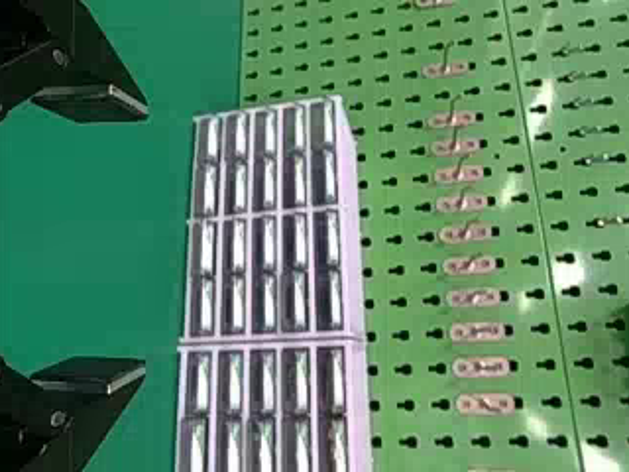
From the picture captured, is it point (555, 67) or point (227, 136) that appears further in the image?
point (555, 67)

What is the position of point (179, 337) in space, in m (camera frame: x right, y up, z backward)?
(-0.175, -0.132, -0.561)

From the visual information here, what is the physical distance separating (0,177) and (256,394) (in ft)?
1.124

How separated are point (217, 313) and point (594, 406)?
20.78 inches

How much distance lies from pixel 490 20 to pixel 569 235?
409mm

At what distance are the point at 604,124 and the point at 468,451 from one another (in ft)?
1.777

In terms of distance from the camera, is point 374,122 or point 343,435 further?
point 374,122

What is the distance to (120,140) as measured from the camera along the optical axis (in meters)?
0.477

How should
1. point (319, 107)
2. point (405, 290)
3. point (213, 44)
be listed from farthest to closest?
1. point (213, 44)
2. point (405, 290)
3. point (319, 107)

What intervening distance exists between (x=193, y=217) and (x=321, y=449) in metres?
0.346

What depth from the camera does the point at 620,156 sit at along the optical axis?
63.4 centimetres

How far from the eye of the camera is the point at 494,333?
0.607 metres

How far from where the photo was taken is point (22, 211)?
34.9 centimetres

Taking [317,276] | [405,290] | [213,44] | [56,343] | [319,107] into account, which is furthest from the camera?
[213,44]

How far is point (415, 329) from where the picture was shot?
63.8 centimetres

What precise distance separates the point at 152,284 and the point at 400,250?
369 millimetres

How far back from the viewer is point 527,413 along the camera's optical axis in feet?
1.872

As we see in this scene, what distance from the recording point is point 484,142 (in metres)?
0.691

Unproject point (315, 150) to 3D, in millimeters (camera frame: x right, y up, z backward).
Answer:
(2, 117, -585)

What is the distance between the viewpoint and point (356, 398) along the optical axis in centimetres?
51.8

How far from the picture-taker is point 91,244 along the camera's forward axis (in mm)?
421

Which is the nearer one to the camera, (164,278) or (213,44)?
(164,278)

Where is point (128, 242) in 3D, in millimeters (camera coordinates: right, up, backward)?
(-203, -8, -476)
